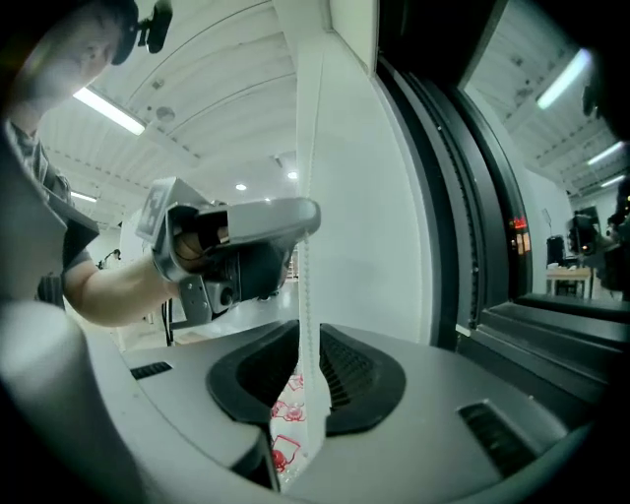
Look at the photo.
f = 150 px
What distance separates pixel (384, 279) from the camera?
Roughly 235mm from the viewpoint.
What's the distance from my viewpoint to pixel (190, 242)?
Maybe 109mm.
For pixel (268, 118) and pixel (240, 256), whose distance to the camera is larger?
Pixel (268, 118) is further.
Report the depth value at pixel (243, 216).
Close to 105mm.
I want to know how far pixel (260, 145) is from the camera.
About 1537mm.
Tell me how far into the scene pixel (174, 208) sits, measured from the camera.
88mm or so.
